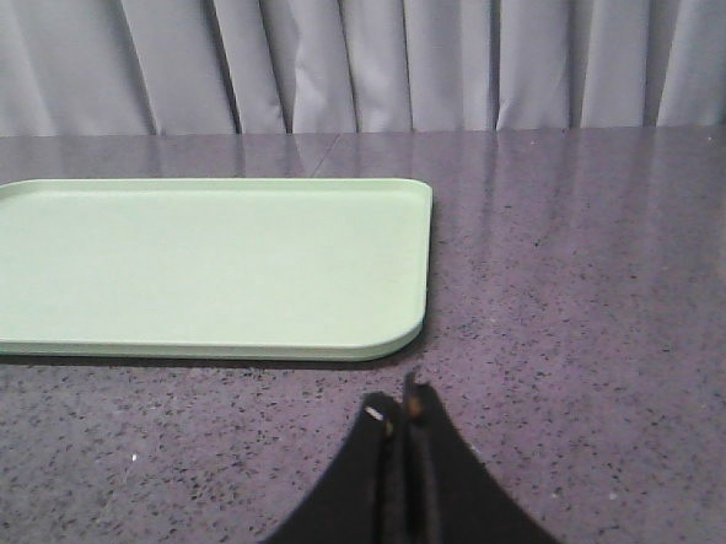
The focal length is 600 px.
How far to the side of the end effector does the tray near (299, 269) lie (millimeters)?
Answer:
left: 62 millimeters
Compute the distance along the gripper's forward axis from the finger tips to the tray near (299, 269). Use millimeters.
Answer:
259 millimeters
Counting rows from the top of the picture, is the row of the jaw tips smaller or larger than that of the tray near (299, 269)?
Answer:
larger
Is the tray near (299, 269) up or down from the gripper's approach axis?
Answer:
down
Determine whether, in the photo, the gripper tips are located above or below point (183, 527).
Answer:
above
